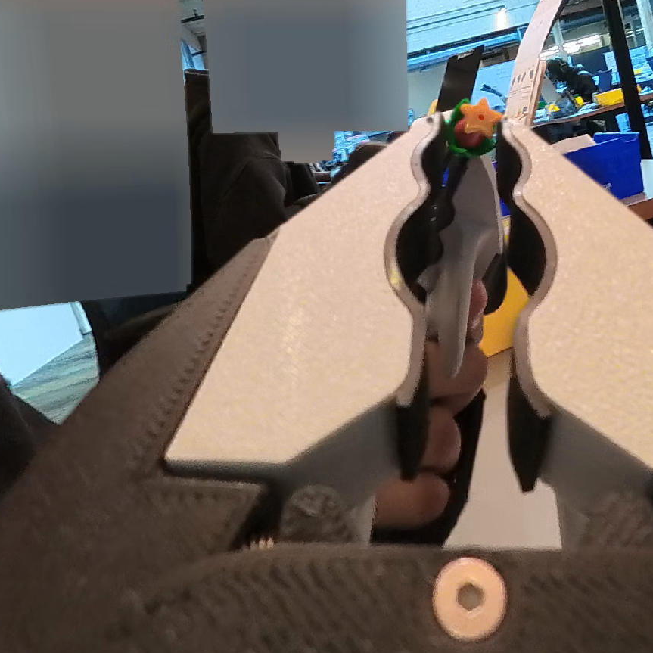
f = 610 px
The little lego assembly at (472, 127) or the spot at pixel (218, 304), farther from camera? little lego assembly at (472, 127)
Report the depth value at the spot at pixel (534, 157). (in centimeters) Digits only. 10.6
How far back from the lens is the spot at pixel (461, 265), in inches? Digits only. 7.1
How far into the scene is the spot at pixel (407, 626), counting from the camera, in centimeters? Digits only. 5.5
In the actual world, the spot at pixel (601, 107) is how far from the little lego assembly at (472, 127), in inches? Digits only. 180.9
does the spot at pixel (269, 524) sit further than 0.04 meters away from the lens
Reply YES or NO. YES
